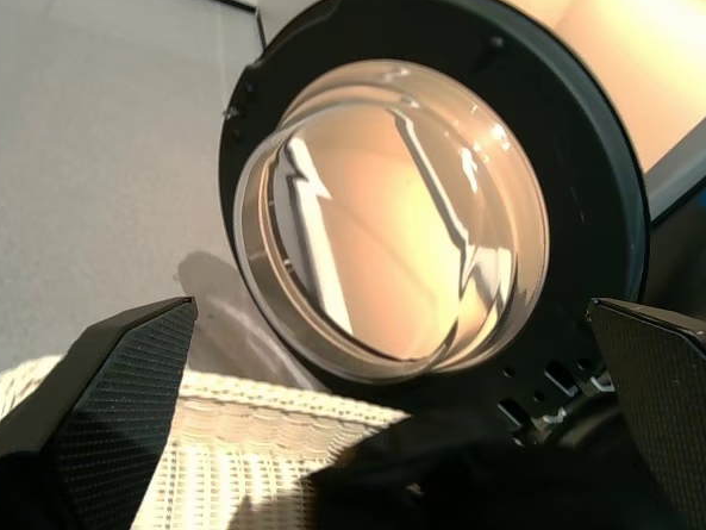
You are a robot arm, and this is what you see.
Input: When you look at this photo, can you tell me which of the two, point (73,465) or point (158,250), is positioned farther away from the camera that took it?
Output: point (158,250)
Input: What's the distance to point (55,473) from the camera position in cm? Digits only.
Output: 5.9
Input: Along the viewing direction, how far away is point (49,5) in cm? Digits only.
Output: 107.9
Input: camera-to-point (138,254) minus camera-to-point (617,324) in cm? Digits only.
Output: 64.7
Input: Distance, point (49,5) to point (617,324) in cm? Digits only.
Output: 140.9
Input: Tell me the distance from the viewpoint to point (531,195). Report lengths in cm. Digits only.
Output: 32.5
